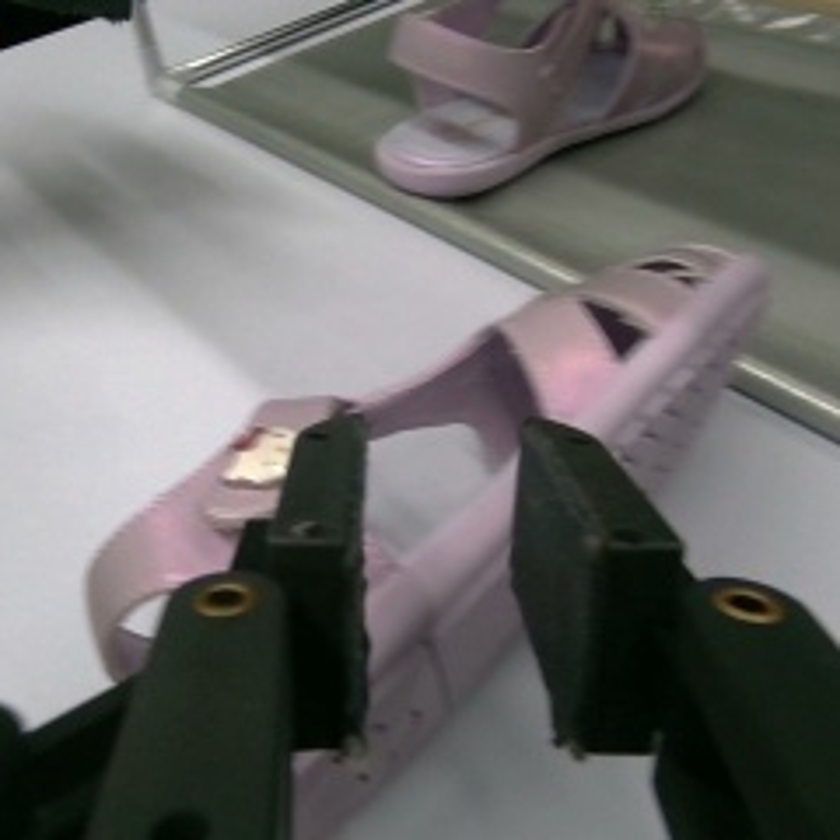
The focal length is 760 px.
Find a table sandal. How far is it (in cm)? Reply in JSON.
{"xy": [607, 358], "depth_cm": 14.2}
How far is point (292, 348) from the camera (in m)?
0.26
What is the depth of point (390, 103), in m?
0.39
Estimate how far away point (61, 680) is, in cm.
18.5
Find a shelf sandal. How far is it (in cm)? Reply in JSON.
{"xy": [477, 131], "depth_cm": 31.3}
